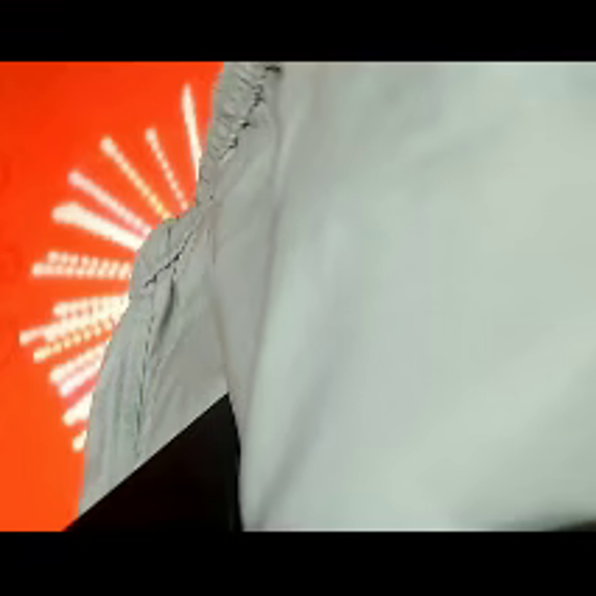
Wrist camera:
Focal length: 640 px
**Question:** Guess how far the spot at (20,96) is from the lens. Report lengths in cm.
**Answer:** approximately 50.1cm

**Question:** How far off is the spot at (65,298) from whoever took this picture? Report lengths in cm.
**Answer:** approximately 48.0cm

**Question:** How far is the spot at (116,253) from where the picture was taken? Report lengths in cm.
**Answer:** approximately 48.1cm

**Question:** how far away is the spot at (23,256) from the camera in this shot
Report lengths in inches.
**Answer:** approximately 19.2in

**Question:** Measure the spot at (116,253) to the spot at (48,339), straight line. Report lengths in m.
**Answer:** approximately 0.084m

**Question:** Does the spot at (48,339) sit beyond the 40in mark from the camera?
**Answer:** no

